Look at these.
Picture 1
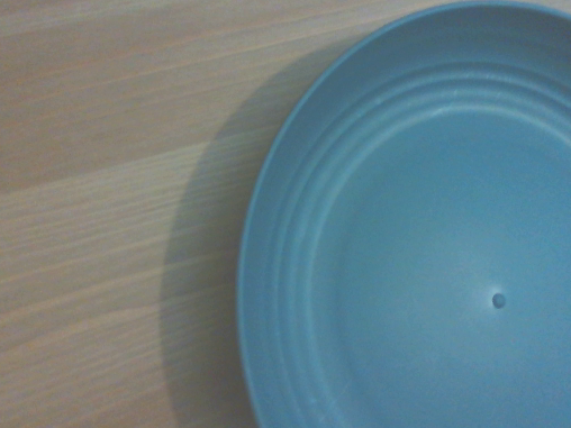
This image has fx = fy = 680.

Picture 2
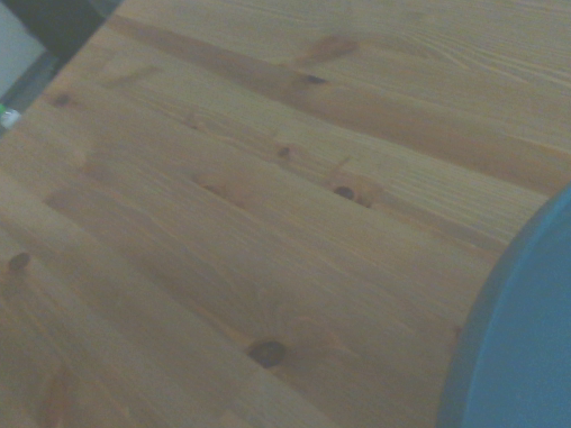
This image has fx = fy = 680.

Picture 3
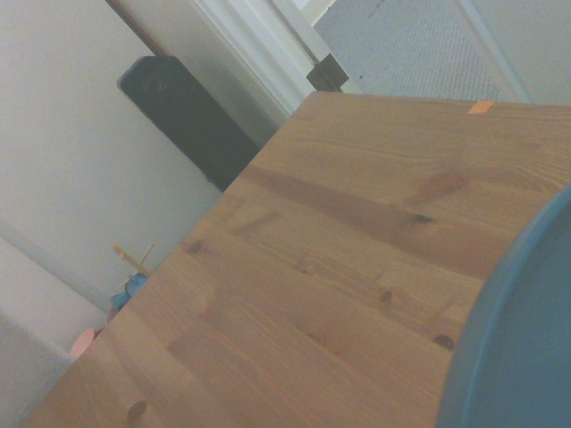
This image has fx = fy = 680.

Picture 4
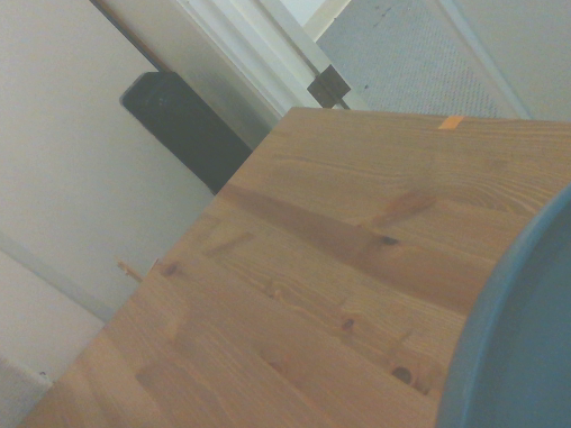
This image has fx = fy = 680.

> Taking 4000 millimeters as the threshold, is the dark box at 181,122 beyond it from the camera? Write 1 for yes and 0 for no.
0
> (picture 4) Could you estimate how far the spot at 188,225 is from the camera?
roughly 2903 millimeters
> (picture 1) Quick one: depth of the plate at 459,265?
roughly 231 millimeters
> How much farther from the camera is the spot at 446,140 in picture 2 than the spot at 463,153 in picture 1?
267 millimeters
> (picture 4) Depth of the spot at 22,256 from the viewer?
roughly 2595 millimeters
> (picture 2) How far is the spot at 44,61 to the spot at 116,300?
roughly 2432 millimeters
